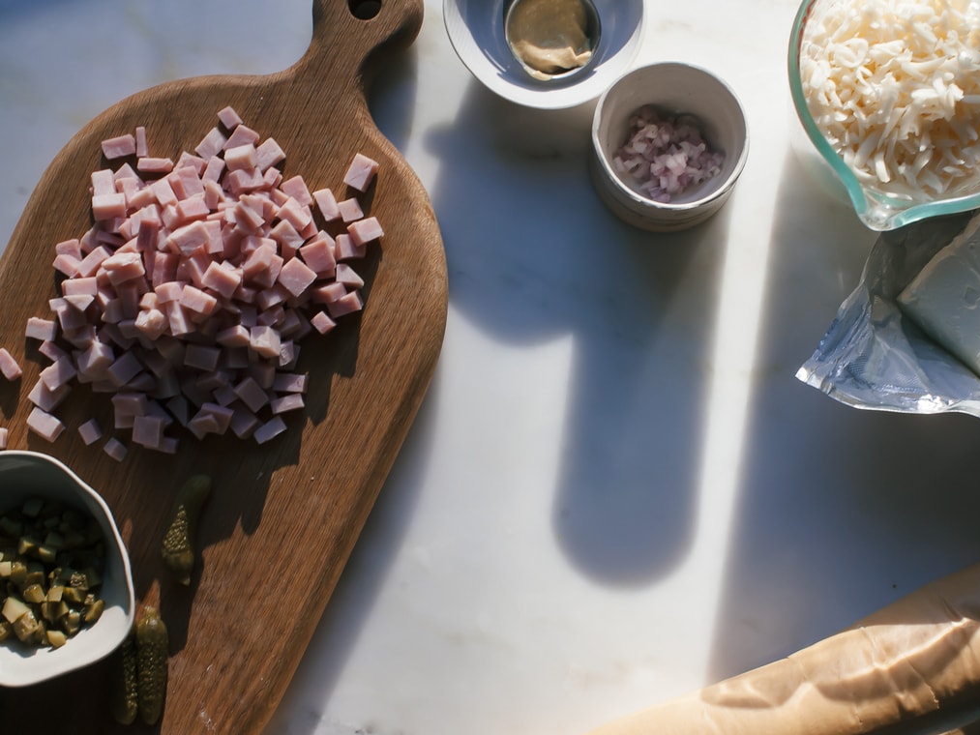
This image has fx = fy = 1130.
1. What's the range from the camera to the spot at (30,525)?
14.8 inches
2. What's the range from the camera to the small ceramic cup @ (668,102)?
16.4 inches
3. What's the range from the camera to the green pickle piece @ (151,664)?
15.1 inches
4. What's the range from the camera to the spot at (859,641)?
15.5 inches
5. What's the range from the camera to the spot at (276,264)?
15.1 inches
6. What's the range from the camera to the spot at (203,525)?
15.6 inches
